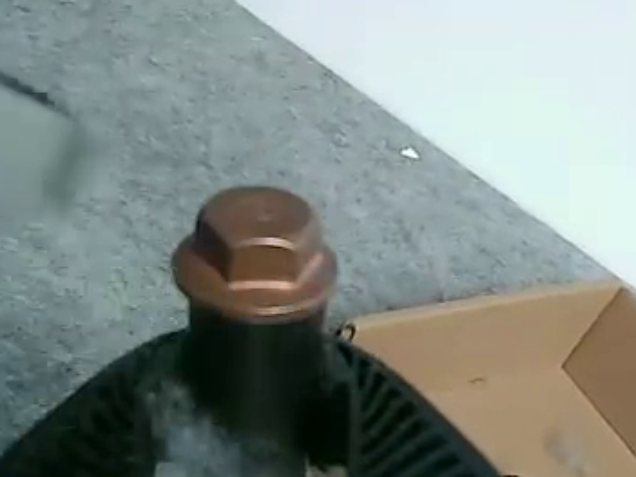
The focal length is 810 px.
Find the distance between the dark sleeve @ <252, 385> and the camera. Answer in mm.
100 mm
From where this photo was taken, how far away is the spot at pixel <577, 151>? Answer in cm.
45.9 cm
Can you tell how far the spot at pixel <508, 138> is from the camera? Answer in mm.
475 mm
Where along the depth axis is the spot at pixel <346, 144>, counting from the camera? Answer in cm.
44.9 cm
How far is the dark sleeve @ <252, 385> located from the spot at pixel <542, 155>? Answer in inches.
15.7 in
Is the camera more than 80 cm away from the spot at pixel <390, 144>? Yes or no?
no
